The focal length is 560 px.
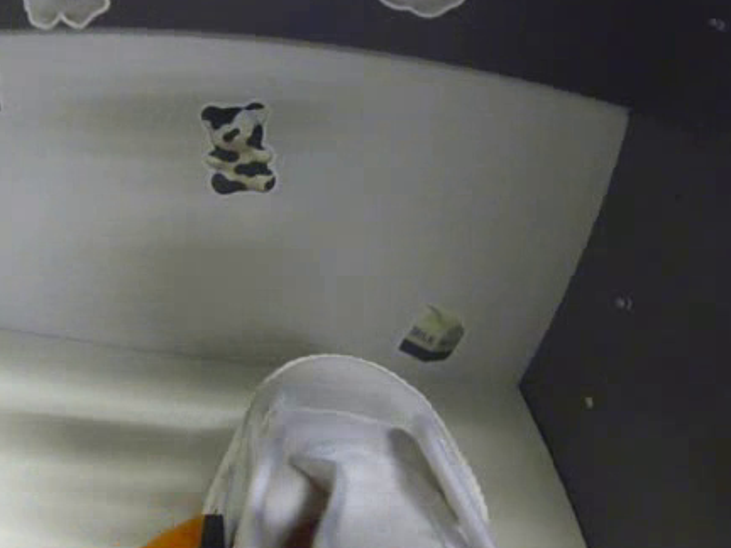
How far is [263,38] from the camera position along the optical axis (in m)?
0.225

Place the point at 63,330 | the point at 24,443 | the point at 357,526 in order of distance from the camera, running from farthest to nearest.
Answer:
the point at 63,330
the point at 24,443
the point at 357,526

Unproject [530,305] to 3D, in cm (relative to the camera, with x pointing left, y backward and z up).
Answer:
(-10.3, -32.4, -2.1)

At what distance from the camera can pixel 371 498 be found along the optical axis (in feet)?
0.402

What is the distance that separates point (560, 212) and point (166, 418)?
0.820 ft

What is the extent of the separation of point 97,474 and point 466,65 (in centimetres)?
28.4

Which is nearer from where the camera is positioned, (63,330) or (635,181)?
(635,181)

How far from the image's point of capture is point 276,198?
26.8 centimetres

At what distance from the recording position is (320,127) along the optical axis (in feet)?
0.827

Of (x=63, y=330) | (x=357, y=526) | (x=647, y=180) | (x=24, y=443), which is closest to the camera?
(x=357, y=526)

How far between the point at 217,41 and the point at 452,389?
26.8 centimetres

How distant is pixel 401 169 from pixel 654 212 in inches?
5.19

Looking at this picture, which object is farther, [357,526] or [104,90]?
[104,90]

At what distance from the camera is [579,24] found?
0.237 m

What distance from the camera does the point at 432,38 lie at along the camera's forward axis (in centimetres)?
23.5

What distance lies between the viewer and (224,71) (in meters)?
0.230

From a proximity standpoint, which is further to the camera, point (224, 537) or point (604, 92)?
point (604, 92)

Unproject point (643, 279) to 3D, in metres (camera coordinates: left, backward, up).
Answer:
(-0.141, -0.246, -0.003)

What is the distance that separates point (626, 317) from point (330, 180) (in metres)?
0.171

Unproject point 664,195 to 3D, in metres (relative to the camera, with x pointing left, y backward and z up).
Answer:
(-0.149, -0.234, 0.042)

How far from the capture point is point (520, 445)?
302 millimetres

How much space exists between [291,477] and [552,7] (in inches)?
10.21

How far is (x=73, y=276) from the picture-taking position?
0.899ft
